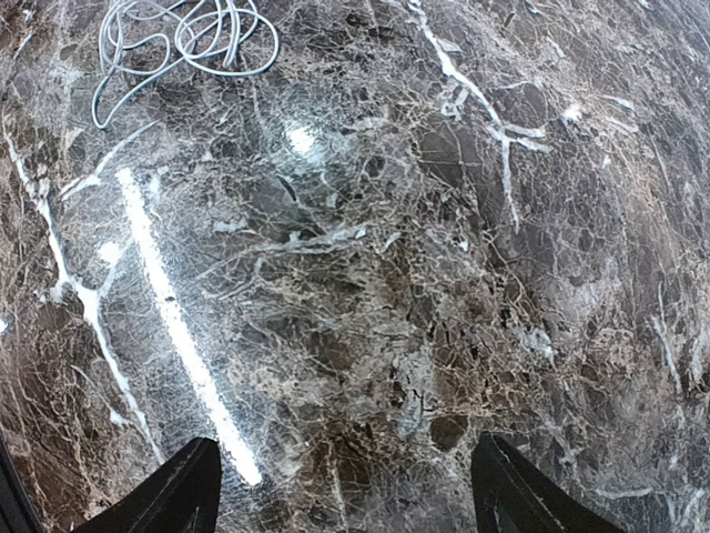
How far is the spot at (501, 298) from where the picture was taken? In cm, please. 15.3
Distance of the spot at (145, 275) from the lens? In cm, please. 16.2
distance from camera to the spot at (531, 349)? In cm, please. 14.9
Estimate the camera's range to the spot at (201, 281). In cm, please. 16.0
